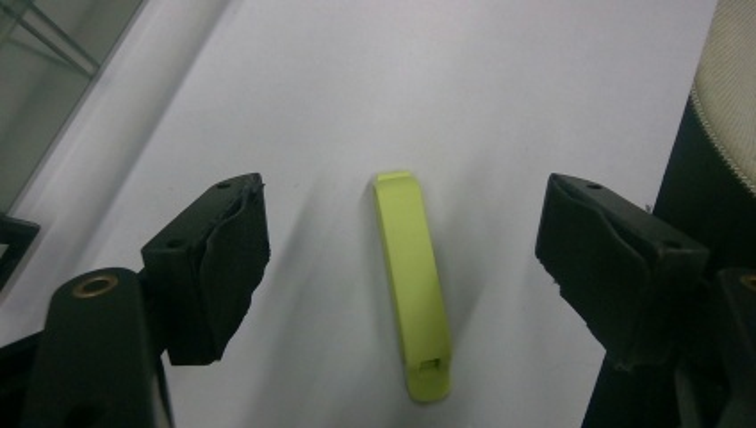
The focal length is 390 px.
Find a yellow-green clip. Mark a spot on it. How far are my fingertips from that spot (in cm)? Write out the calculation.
Where the fingertips would meet: at (395, 197), depth ≈ 10.8 cm
Yellow-green clip: at (410, 286), depth ≈ 10.8 cm
Forward = object depth − fingertip depth = 10.8 − 10.8 = 0.0 cm
Right of the fingertips ≈ 0.4 cm
Down from the fingertips ≈ 2.5 cm
Straight-line distance = √(forward² + right² + down²) = √(0.0² + 0.4² + 2.5²) = 2.5 cm
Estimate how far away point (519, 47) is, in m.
0.136
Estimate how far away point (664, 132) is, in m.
0.138
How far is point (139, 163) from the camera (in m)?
0.114
